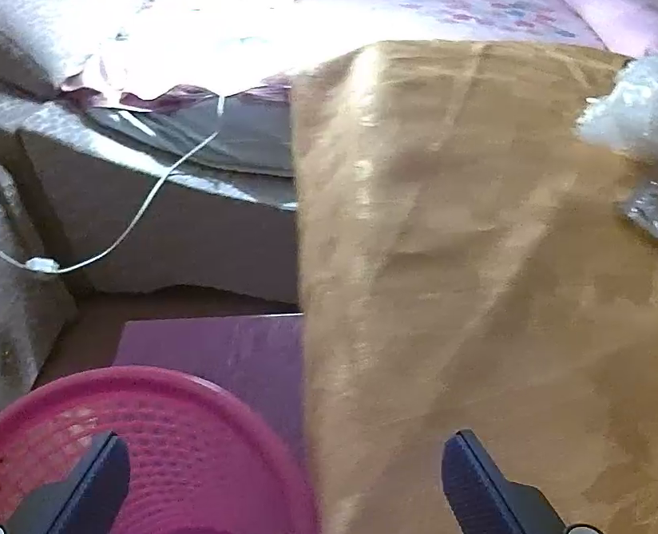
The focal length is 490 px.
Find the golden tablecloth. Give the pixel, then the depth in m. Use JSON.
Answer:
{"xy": [524, 302], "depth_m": 0.189}

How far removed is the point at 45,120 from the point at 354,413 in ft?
2.75

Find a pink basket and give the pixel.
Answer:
[124,502]

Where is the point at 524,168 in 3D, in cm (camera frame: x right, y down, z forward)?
(11.0, -5.7, 25.9)

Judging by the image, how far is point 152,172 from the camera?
2.564 ft

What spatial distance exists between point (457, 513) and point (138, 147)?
0.83 m

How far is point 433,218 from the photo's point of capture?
22.7cm

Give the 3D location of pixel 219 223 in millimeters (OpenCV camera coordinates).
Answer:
(-190, -78, 842)

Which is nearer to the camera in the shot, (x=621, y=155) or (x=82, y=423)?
(x=82, y=423)

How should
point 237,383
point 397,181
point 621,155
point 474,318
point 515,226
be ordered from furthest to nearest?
point 237,383
point 621,155
point 397,181
point 515,226
point 474,318

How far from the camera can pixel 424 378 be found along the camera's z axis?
16.5cm

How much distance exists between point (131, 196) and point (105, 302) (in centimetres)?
32.6

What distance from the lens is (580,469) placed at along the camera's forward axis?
138mm

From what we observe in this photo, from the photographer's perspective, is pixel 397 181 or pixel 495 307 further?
pixel 397 181

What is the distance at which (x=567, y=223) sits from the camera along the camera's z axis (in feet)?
0.74

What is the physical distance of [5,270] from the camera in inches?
29.50

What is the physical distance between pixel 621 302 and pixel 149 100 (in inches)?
31.29

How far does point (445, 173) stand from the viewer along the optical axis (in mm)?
253

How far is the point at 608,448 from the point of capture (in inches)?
5.60
